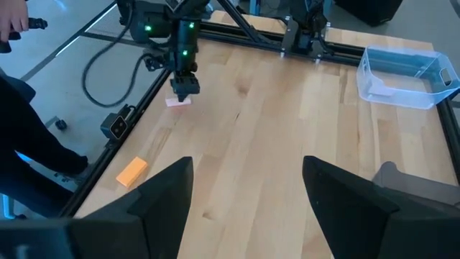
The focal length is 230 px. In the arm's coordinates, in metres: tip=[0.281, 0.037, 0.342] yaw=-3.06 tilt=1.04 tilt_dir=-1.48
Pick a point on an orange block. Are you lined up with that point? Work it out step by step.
Orange block: at (133, 170)
Spot straight below the gripper: below the image
Gap right in the image: about -0.219 m
Gap up in the image: about 0.189 m
Image right, in the arm's axes = (cos(yaw), sin(yaw)) = (cos(-3.06), sin(-3.06)) = (-0.997, -0.082)
Image up, in the arm's axes = (-sin(yaw), cos(yaw)) = (0.082, -0.997)
Move = gap right * image right + gap up * image up = -0.219 * (-0.997, -0.082) + 0.189 * (0.082, -0.997) = (0.234, -0.170) m
Target = tip + move = (0.281, 0.037) + (0.234, -0.170) = (0.515, -0.133) m
Distance to move = sqrt(0.234^2 + (-0.170)^2) = 0.289 m
Lined up (within 0.02 m)? 0.289 >= 0.02, so no
